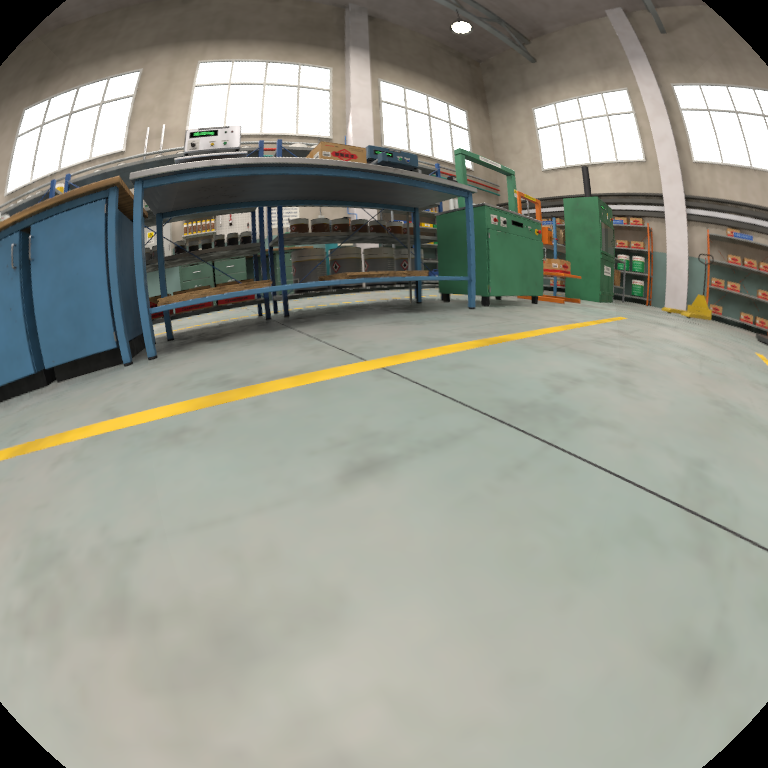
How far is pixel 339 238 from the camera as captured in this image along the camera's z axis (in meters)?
2.17

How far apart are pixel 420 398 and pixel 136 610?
51.7 centimetres

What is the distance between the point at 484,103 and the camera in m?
5.91

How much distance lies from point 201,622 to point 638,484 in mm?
461

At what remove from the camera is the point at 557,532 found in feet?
0.74

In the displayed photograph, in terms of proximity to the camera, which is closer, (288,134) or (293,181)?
(293,181)

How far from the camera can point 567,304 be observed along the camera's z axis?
8.845 ft

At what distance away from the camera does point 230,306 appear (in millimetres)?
1788

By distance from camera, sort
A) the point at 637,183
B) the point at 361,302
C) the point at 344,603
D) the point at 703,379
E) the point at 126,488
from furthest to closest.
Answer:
the point at 637,183, the point at 361,302, the point at 703,379, the point at 126,488, the point at 344,603

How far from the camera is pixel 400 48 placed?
4.20 metres

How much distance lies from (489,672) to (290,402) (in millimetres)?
520

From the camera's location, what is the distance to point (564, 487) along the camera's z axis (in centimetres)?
28.1

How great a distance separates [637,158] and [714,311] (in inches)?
142.62

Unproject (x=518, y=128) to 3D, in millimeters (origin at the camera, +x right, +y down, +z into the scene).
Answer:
(3739, -7102, 5610)

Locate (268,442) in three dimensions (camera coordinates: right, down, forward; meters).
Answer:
(-0.169, 0.086, 0.413)

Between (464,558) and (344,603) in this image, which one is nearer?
(344,603)

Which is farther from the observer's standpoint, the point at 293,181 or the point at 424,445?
the point at 293,181

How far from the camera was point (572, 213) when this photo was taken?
11.122ft

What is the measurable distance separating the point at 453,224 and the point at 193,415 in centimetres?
234.3

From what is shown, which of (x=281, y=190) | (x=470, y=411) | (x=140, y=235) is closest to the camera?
(x=470, y=411)

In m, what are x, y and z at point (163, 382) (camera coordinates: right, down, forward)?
(-0.651, -0.004, 0.723)

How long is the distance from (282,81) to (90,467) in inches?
279.12

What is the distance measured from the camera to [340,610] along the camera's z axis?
175 millimetres
